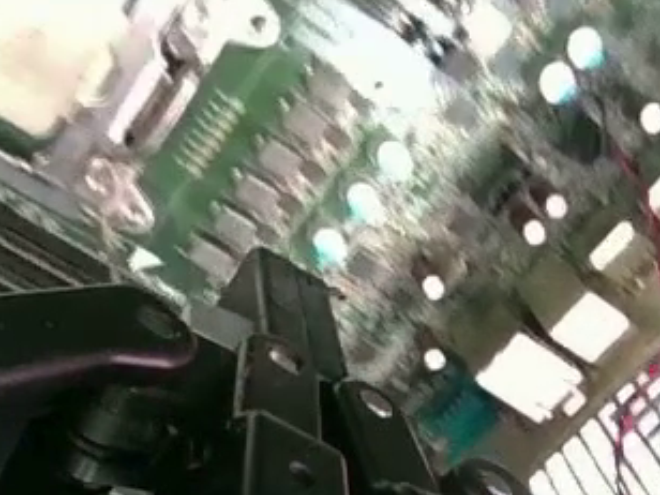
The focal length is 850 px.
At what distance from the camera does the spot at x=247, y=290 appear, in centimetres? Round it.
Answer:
It's roughly 15 cm from the lens.
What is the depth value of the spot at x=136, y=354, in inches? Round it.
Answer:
The camera is 4 in from the spot at x=136, y=354.
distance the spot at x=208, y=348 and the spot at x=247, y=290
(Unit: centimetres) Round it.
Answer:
The distance is about 3 cm.
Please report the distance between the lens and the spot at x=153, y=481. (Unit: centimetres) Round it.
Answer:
It's 11 cm away.
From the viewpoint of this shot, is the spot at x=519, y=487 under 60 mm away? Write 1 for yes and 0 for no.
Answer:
0
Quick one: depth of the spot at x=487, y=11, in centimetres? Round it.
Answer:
About 19 cm.
